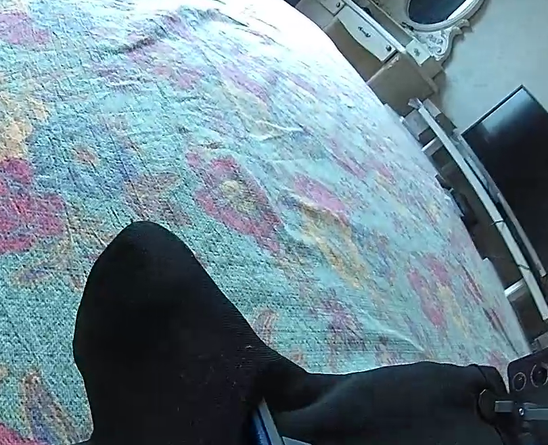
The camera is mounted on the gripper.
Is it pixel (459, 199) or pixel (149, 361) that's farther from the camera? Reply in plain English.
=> I'd go with pixel (459, 199).
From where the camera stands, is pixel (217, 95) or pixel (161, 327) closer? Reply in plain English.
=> Pretty sure it's pixel (161, 327).
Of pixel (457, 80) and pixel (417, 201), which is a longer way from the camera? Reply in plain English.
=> That would be pixel (457, 80).
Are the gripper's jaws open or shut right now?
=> It's hard to tell, because the jaws can't be seen clearly in this view.
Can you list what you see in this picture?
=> There is a floral cloth, some black fabric in front, a white dresser with drawers, a mirror, a dark screen and part of a black device with metal at the right edge.
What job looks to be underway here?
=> Possibly handling fabric on a bed
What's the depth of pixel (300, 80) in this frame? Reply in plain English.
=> About 62.6 cm.
